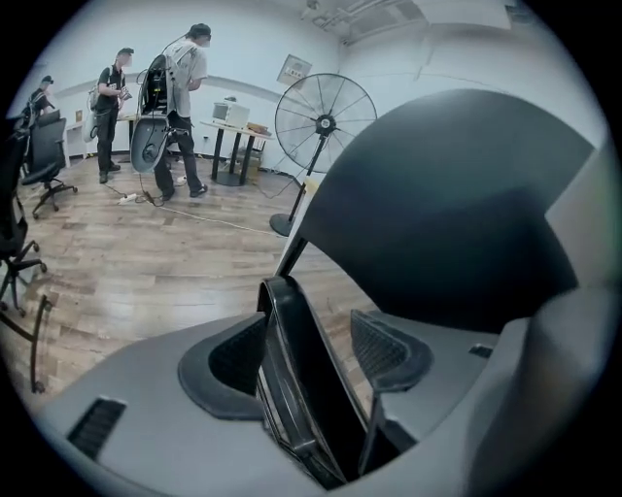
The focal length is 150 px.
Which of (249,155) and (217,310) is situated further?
(249,155)

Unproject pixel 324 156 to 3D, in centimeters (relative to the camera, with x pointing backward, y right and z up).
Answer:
(-113.7, 12.5, 74.6)

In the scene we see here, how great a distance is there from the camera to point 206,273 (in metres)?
0.853

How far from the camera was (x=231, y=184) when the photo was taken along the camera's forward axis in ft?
6.031

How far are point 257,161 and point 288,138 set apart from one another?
177.2cm

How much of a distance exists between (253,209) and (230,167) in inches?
45.05

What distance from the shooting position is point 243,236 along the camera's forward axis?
1246mm

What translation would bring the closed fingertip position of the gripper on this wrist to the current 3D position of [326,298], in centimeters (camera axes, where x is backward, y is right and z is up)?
(-100.2, 12.3, -37.4)

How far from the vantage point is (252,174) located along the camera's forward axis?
2.422m

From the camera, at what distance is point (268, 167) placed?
281.8 cm

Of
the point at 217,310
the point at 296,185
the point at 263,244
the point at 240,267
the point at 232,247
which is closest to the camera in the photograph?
the point at 217,310

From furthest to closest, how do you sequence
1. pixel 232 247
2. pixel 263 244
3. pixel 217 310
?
pixel 263 244 → pixel 232 247 → pixel 217 310

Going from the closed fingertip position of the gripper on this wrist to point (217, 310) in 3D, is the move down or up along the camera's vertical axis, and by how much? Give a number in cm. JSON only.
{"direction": "down", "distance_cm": 32.7}

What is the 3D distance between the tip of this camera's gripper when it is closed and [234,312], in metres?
0.864

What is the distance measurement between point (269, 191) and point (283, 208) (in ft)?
1.551

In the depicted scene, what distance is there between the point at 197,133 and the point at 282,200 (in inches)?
82.90

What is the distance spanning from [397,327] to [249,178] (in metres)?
2.697

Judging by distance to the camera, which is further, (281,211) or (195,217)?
(281,211)

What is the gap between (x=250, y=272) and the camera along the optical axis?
1011 millimetres

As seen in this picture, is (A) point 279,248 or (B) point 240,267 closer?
(B) point 240,267

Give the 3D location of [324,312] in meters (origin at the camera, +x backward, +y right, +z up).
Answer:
(-1.010, 0.107, -0.494)

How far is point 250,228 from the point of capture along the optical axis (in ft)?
4.456

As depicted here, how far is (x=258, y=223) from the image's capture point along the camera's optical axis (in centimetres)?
146.0

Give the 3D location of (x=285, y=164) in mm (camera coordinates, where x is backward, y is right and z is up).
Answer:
(-2901, -517, 1716)

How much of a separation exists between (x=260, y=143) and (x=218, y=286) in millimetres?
2655

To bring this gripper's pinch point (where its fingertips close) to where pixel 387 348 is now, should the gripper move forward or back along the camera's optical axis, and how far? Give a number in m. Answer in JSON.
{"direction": "back", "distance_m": 0.045}

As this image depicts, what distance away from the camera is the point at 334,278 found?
1.324 metres
